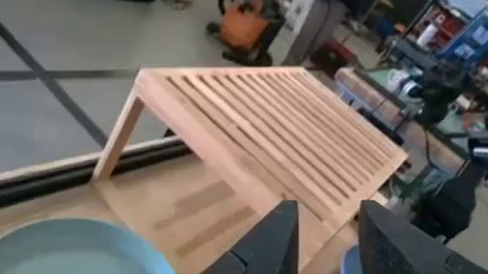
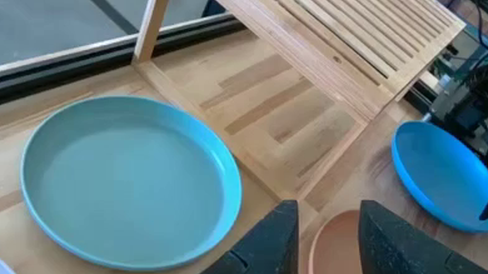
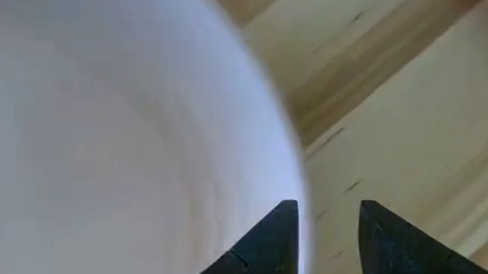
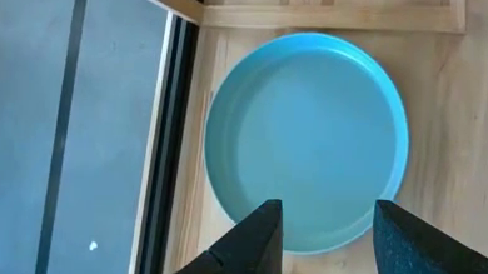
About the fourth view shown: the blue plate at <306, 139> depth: 0.35 meters
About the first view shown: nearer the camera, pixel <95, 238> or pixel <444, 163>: pixel <95, 238>
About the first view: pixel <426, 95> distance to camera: 1.71 meters
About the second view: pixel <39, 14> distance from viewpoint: 1.83 meters
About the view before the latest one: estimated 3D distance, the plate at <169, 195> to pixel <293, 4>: 0.07 meters
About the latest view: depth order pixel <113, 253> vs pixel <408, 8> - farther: pixel <113, 253>
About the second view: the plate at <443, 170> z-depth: 0.61 meters
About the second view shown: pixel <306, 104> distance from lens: 0.58 meters
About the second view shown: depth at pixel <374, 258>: 0.09 meters
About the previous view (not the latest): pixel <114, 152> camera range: 0.13 meters
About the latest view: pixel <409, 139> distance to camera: 0.31 meters
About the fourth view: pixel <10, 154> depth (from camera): 2.03 meters
